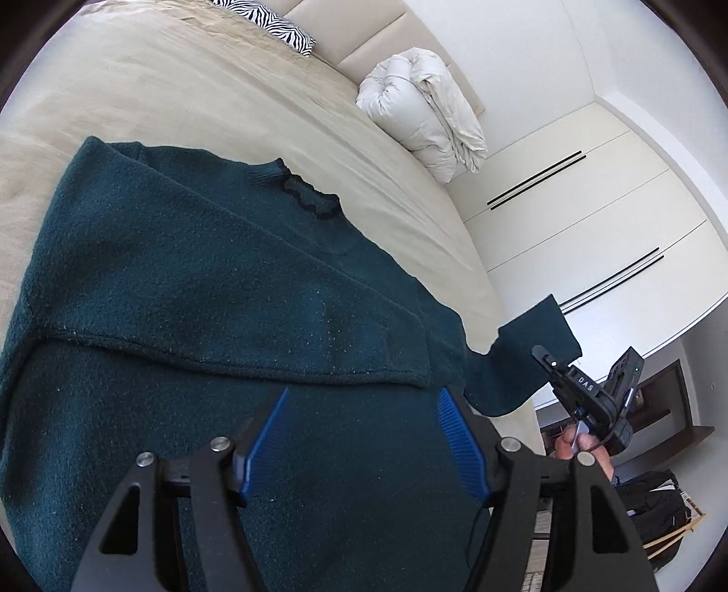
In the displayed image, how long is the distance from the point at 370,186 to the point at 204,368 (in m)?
0.475

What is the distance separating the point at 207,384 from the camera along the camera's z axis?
135 mm

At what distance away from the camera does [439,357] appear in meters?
0.369

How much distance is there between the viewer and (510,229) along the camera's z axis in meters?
1.912

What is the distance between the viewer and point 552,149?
1696 mm

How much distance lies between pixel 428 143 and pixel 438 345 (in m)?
1.130

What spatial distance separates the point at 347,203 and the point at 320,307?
8.66 inches

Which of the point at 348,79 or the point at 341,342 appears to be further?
the point at 348,79

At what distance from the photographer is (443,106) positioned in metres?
0.942

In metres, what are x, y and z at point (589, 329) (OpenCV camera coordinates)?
(1.451, 0.096, 1.382)

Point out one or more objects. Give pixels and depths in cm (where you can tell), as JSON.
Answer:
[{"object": "beige bed", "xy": [137, 105]}, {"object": "teal sweater", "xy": [191, 273], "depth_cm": 14.9}]

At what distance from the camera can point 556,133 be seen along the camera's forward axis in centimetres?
166.8

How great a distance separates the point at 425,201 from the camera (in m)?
0.849

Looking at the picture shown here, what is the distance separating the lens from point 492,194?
2077 mm

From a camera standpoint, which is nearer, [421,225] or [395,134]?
[421,225]

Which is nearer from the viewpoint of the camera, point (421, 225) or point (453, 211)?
point (421, 225)

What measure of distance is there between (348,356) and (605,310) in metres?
1.909

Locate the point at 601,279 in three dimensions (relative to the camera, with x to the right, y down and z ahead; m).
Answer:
(1.568, -0.234, 1.352)
